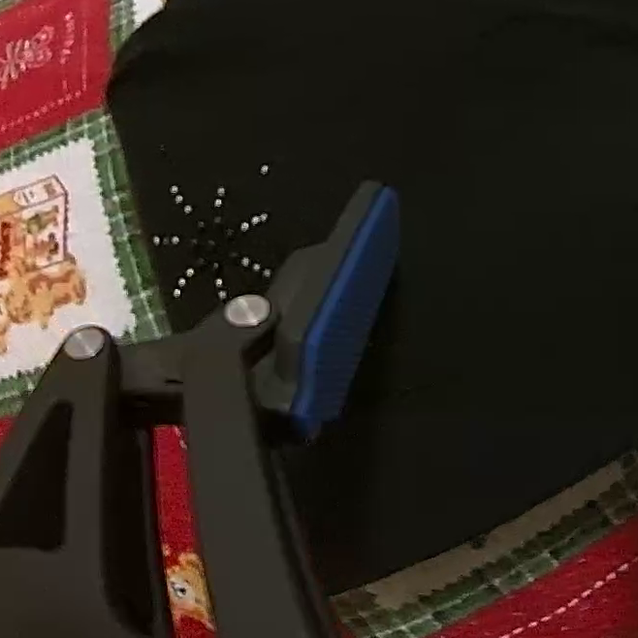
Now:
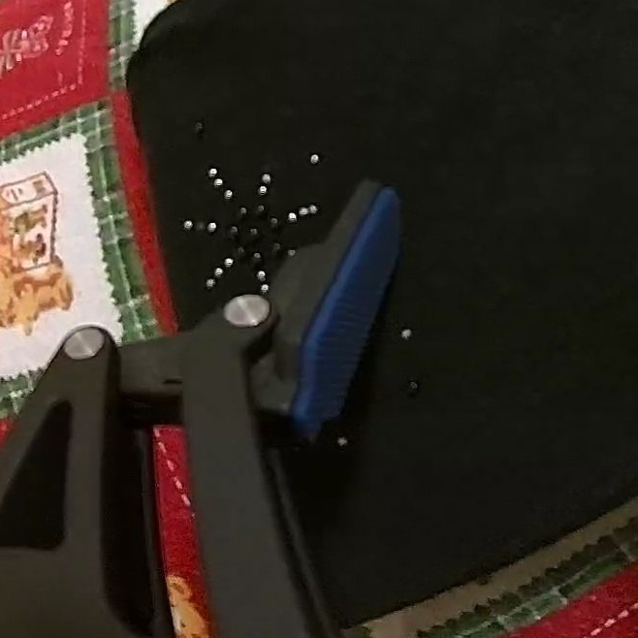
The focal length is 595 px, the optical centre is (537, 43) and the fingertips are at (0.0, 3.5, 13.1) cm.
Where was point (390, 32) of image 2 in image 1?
[377, 34]
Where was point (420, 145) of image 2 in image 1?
[412, 146]
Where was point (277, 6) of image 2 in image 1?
[258, 16]
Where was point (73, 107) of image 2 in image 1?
[79, 112]
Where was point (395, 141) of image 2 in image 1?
[383, 133]
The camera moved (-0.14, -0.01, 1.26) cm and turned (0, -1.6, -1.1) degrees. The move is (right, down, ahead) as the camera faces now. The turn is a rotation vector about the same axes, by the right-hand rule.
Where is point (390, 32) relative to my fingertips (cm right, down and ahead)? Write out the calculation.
In image 1: (377, 34)
Lens distortion: small
Corrected for the turn = (377, 34) rotated by (0, 1.6, 1.1) degrees = (395, 31)
Parallax in x = 395 - 390 = 5 px, too small to triangulate
Depth ≈ 15.1 cm
Right of the camera = (x - centre x) * depth / focal length = (390 - 537) * 15.1 / 595 = -3.7 cm
Down from the camera = (y - centre y) * depth / focal length = (32 - 43) * 15.1 / 595 = -0.3 cm
From the fingertips = (right, down, depth) - fingertips = (-3.7, -0.3, 15.1) - (0.0, 3.5, 13.1) = (-3.7, -3.8, 2.0) cm
Between the fingers? no
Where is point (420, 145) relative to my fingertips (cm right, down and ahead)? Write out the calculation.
In image 1: (412, 146)
Lens distortion: small
Corrected for the turn = (412, 146) rotated by (0, 1.6, 1.1) degrees = (427, 143)
Parallax in x = 427 - 420 = 7 px, too small to triangulate
Depth ≈ 13.4 cm
Right of the camera = (x - centre x) * depth / focal length = (420 - 537) * 13.4 / 595 = -2.6 cm
Down from the camera = (y - centre y) * depth / focal length = (145 - 43) * 13.4 / 595 = 2.3 cm
From the fingertips = (right, down, depth) - fingertips = (-2.6, 2.3, 13.4) - (0.0, 3.5, 13.1) = (-2.6, -1.2, 0.3) cm
Between the fingers? maybe
